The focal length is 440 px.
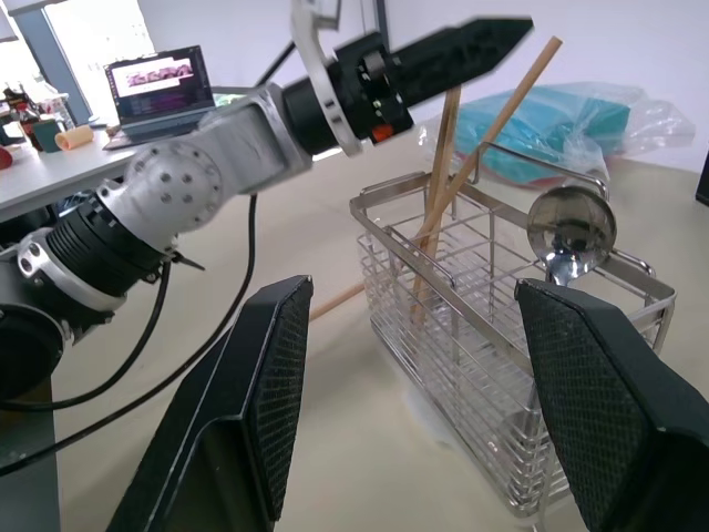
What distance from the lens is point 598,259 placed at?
0.218 metres

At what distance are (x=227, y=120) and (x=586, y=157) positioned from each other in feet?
1.775

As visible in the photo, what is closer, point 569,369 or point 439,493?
point 569,369

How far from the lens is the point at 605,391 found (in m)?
0.065

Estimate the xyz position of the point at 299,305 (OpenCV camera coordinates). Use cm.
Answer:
(-1.0, 0.8, 8.9)

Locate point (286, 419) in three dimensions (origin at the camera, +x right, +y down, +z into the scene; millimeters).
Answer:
(-10, 26, 73)

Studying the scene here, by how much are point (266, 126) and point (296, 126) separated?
0.018 metres

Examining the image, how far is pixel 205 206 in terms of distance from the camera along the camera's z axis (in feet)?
0.863

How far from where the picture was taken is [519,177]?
608 mm

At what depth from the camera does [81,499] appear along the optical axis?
0.318m

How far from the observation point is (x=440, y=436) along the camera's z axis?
315 millimetres

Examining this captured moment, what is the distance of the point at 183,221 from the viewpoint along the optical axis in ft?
0.861

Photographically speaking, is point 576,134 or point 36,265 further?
point 576,134

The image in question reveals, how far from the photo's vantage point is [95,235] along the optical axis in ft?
0.823

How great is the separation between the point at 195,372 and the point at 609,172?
0.724m

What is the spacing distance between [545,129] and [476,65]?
421 mm

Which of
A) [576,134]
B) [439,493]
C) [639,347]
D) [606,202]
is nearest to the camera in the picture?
[639,347]

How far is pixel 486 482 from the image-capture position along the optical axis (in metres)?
0.281

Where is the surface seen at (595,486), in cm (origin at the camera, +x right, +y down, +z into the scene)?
(3.8, 3.4, 6.7)

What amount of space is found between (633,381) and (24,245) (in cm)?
30.1

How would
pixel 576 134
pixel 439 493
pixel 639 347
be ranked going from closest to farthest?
pixel 639 347
pixel 439 493
pixel 576 134

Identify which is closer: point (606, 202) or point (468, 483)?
point (606, 202)

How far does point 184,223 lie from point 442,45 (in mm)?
180
